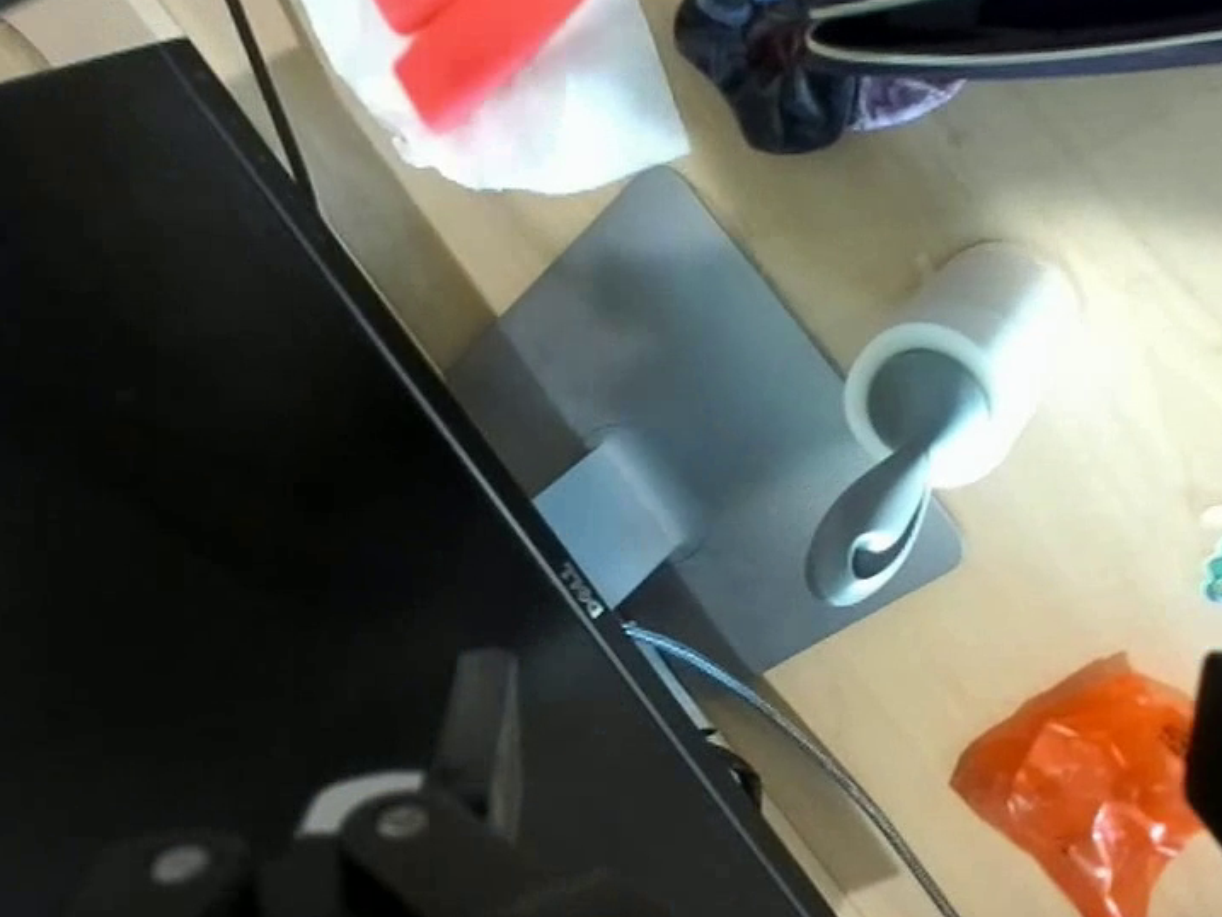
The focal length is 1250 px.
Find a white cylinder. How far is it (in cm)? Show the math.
Position in the image: (987, 316)
Opposite edges: (896, 315), (1034, 408)
Size in pixels = sqrt((1034 - 896)^2 + (408 - 315)^2) = 166 px
Real size: about 6.3 cm
Depth = focal length * real size / size in pixels = 1250 * 6.3 / 166 = 47.4 cm
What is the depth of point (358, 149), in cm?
67.5
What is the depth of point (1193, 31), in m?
0.35
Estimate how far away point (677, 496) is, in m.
0.67
